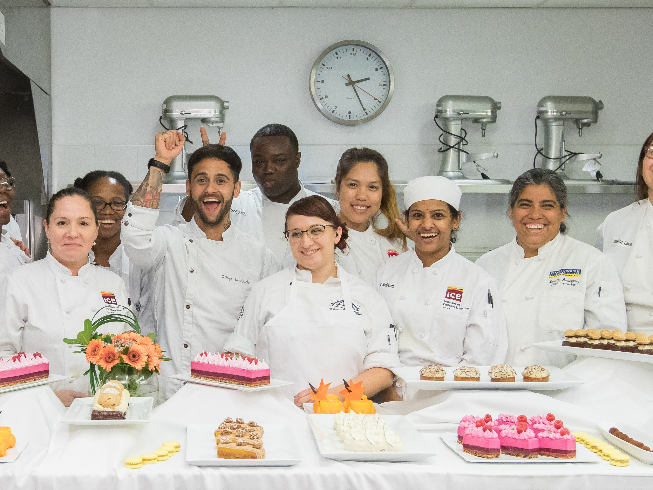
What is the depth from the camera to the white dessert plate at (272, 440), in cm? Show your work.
Opposite edges: (184, 446), (296, 446)
True size parallel to the image plane ≈ 28.8 cm
Size in pixels = 296 - 184 = 112 px
Focal length ≈ 770 px
Depth = focal length · true size / size in pixels = 770 · 28.8 / 112 = 198.0 cm
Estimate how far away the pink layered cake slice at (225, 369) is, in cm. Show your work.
Opposite edges: (190, 362), (270, 374)
True size parallel to the image plane ≈ 24.8 cm
Size in pixels = √((270 - 190)² + (374 - 362)²) = 81 px
Depth = focal length · true size / size in pixels = 770 · 24.8 / 81 = 235.8 cm
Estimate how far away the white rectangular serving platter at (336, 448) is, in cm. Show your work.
Opposite edges: (313, 436), (424, 438)
True size parallel to the image plane ≈ 28.6 cm
Size in pixels = √((424 - 313)² + (438 - 436)²) = 111 px
Depth = focal length · true size / size in pixels = 770 · 28.6 / 111 = 198.4 cm
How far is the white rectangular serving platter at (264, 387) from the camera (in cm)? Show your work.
Opposite edges: (169, 378), (290, 385)
True size parallel to the image plane ≈ 37.2 cm
Size in pixels = √((290 - 169)² + (385 - 378)²) = 121 px
Depth = focal length · true size / size in pixels = 770 · 37.2 / 121 = 236.7 cm
